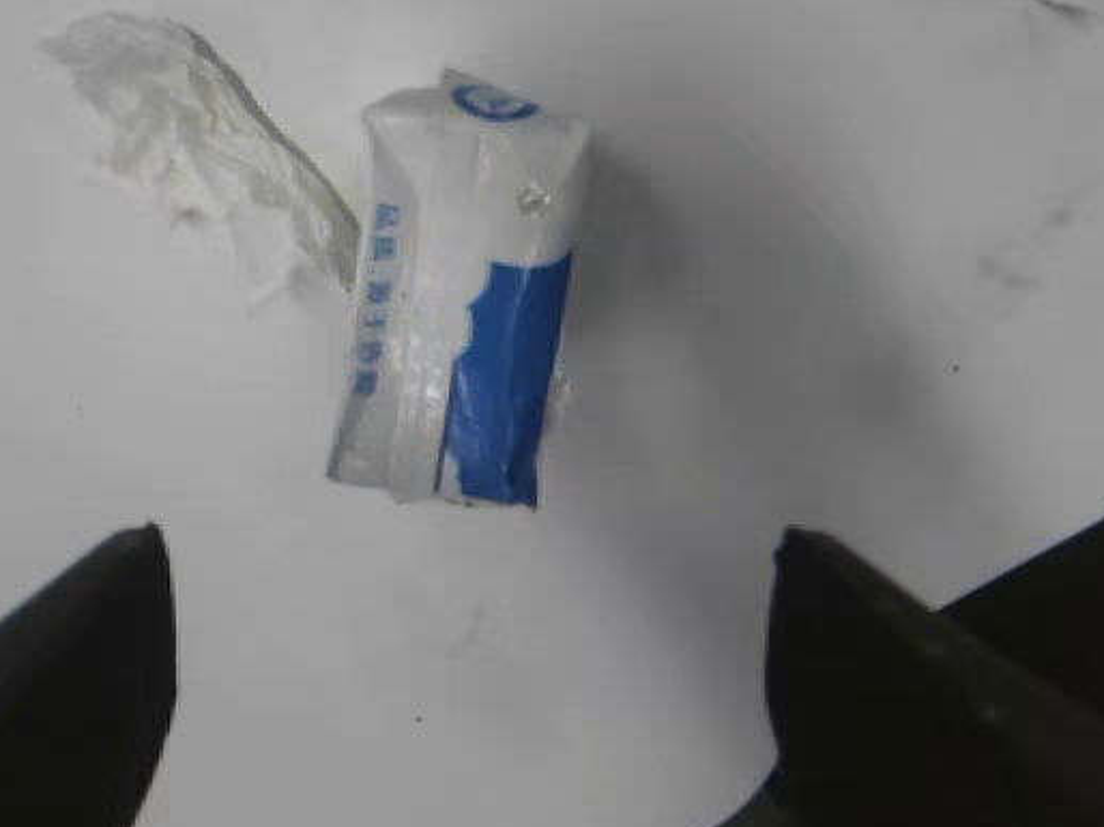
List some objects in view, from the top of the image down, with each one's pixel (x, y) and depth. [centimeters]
crumpled white tissue: [190, 136]; 24.9 cm
blue and white packet: [477, 187]; 16.8 cm

